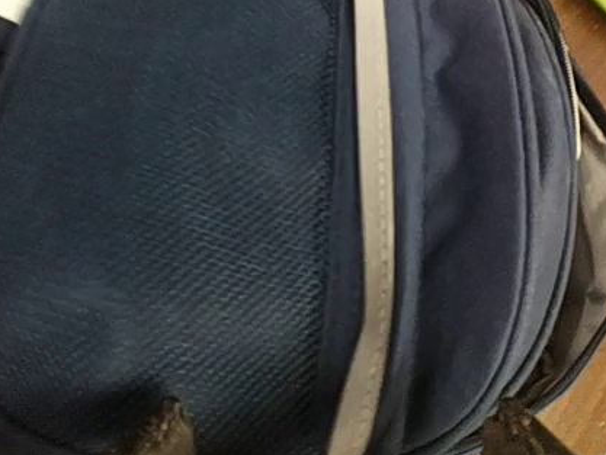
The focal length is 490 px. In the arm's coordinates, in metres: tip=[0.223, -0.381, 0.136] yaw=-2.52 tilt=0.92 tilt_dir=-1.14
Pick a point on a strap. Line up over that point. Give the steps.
Strap: at (352, 433)
Going straight down, the gripper lands at: (323, 423)
Offset right in the image: about 0.007 m
Offset up in the image: about -0.002 m
Image right, in the arm's axes = (cos(yaw), sin(yaw)) = (cos(-2.52), sin(-2.52)) = (-0.813, -0.582)
Image up, in the arm's axes = (-sin(yaw), cos(yaw)) = (0.582, -0.813)
Move = offset right * image right + offset up * image up = 0.007 * (-0.813, -0.582) + (-0.002) * (0.582, -0.813) = (-0.007, -0.002) m
New position = tip + move = (0.223, -0.381) + (-0.007, -0.002) = (0.216, -0.383) m
Distance to move = sqrt((-0.007)^2 + (-0.002)^2) = 0.007 m
Lined up before the move (within 0.02 m)? 0.007 < 0.02, so yes
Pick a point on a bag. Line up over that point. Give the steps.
Bag: at (228, 133)
Going straight down, the gripper lands at: (323, 423)
Offset right in the image: about -0.029 m
Offset up in the image: about 0.068 m
Image right, in the arm's axes = (cos(yaw), sin(yaw)) = (cos(-2.52), sin(-2.52)) = (-0.813, -0.582)
Image up, in the arm's axes = (-sin(yaw), cos(yaw)) = (0.582, -0.813)
Move = offset right * image right + offset up * image up = -0.029 * (-0.813, -0.582) + 0.068 * (0.582, -0.813) = (0.063, -0.038) m
New position = tip + move = (0.223, -0.381) + (0.063, -0.038) = (0.286, -0.419) m
Distance to move = sqrt(0.063^2 + (-0.038)^2) = 0.074 m
Lined up before the move (within 0.02 m)? 0.074 >= 0.02, so no
